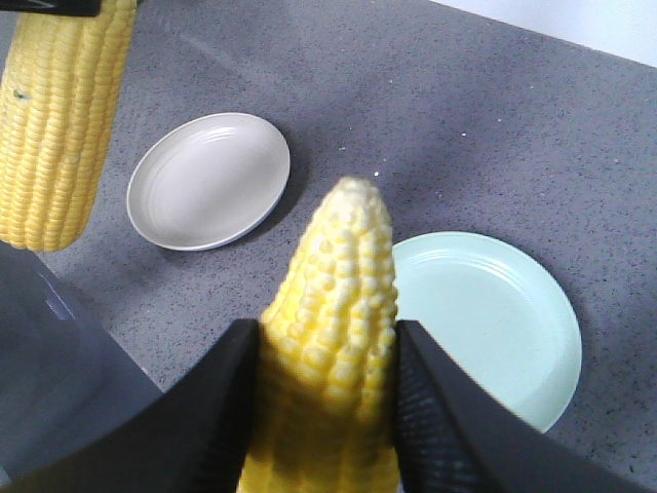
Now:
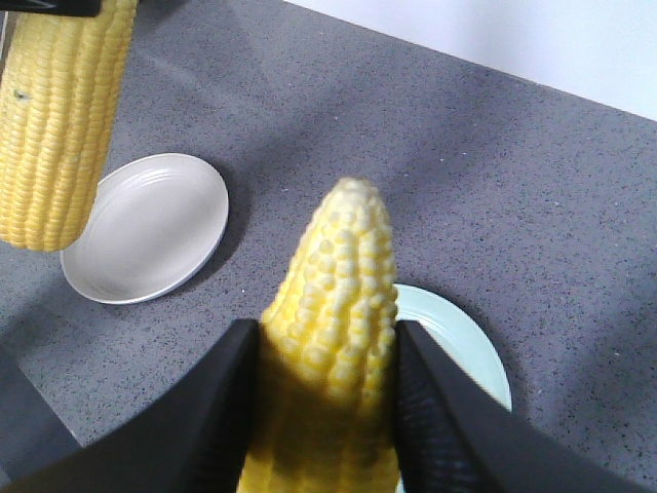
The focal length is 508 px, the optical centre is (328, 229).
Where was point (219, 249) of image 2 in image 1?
[280, 202]
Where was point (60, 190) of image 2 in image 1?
moved
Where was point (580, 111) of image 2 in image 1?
[637, 75]
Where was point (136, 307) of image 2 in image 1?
[200, 255]
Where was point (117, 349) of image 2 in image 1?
[184, 294]
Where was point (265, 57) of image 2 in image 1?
[316, 24]
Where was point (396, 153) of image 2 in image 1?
[453, 114]
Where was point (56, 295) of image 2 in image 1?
[122, 244]
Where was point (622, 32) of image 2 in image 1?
out of view
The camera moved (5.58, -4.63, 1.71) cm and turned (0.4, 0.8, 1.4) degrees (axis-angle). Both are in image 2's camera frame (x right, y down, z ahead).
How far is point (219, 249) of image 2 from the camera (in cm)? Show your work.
In image 1: (280, 202)
Lens distortion: small
With the camera's turn undone = (280, 202) rotated by (-0.4, -0.8, -1.4) degrees = (272, 207)
Shift in x = 272 - 219 = 53 px
Pixels from centre = 272 - 328 = -56 px
Depth = (focal length * move right - pixels from centre * move ahead) / shift = (508 * 5.58 - (-56) * 1.71) / 53 = (2834.64 - (-95.76)) / 53 = 2930.4 / 53 = 55.3 cm
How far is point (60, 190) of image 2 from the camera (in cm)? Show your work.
In image 1: it moved, so can't triangulate
Depth ~ 23.8 cm
